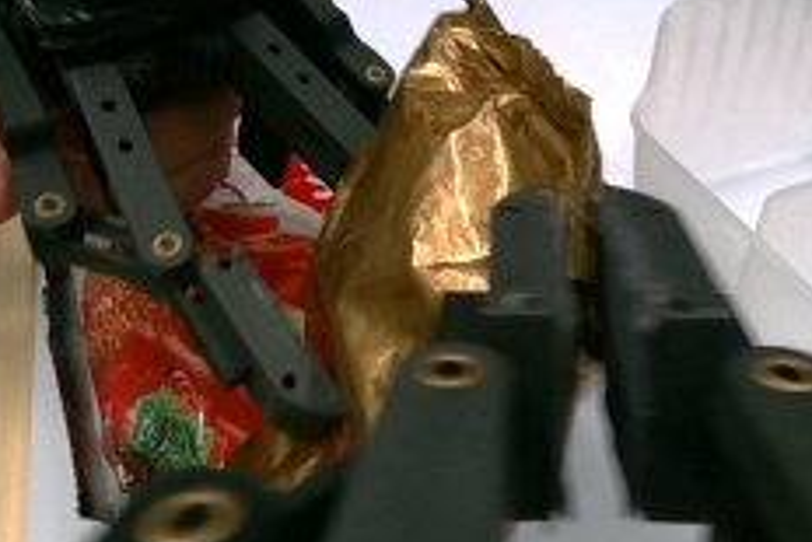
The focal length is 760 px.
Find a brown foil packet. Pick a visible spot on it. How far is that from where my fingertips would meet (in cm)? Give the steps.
Where the fingertips would meet: at (559, 236), depth ≈ 11.2 cm
Brown foil packet: at (481, 138), depth ≈ 13.2 cm
Forward = object depth − fingertip depth = 13.2 − 11.2 = 2.0 cm
Right of the fingertips ≈ -1.2 cm
Down from the fingertips ≈ -1.6 cm
Distance = √(forward² + right² + down²) = √(2.0² + (-1.2)² + (-1.6)²) = 2.8 cm
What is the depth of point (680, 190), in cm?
28.1
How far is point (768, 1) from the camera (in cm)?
31.0
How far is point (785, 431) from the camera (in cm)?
6.2
